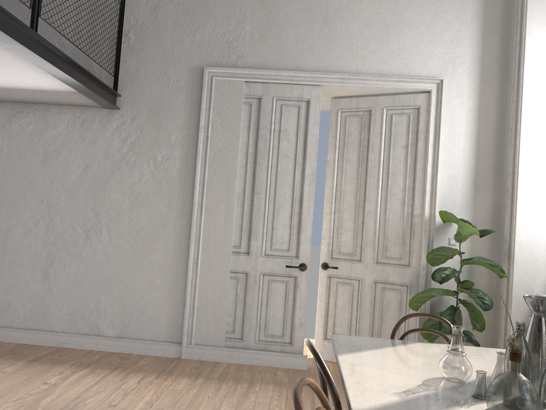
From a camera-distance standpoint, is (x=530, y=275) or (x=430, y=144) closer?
(x=530, y=275)

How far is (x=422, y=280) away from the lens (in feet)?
15.0

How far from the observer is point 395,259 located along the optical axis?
4.75 m

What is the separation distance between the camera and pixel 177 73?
191 inches

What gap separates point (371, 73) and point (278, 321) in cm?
263

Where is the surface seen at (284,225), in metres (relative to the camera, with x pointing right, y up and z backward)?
(0.12, -0.16, -4.75)

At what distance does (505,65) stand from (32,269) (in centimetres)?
517

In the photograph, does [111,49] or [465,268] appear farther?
[111,49]

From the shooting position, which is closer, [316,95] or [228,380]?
[228,380]

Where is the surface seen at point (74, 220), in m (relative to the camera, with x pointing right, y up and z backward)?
(-2.03, -0.12, -4.84)

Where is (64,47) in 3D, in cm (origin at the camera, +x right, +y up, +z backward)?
(-217, 168, -494)

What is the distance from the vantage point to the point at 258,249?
4.73 metres

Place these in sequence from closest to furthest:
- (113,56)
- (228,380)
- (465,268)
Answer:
(228,380) → (465,268) → (113,56)

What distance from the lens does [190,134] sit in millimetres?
4810

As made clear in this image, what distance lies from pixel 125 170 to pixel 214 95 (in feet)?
3.87

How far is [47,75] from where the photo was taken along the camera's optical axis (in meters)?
3.87

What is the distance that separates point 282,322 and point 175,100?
249 centimetres

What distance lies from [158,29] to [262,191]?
78.5 inches

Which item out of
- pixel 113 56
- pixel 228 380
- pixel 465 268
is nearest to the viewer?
pixel 228 380

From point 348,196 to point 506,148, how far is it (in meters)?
1.58

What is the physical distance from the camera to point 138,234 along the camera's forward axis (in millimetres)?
4795

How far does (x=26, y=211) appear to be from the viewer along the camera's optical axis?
4.88 meters

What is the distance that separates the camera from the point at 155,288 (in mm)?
4759
